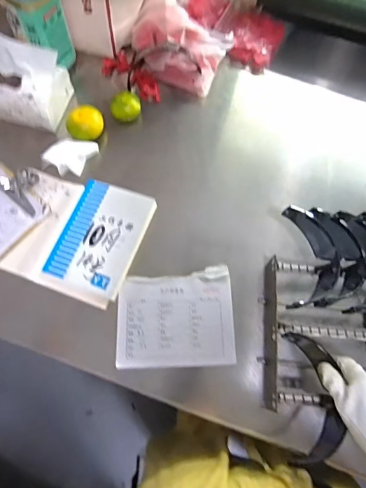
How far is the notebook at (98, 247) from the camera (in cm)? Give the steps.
Endpoints: (123, 188), (75, 288)
Actual span ~ 17.6 cm
Span in pixels = sqrt((123 - 75)**2 + (288 - 188)**2) = 111 px
Focal length ~ 390 px
Distance from the camera = focal length * actual span / span in pixels = 390 * 17.6 / 111 = 61.8 cm
